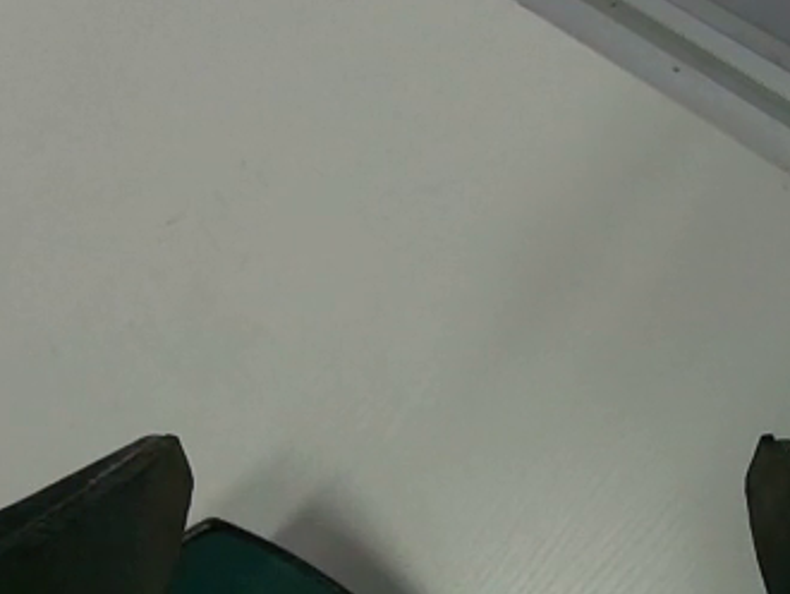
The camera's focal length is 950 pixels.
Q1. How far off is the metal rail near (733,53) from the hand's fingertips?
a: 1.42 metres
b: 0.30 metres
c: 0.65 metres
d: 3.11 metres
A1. b

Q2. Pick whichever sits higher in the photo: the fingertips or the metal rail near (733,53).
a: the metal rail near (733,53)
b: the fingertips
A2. a

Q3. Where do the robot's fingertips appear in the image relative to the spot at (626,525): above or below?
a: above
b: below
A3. a

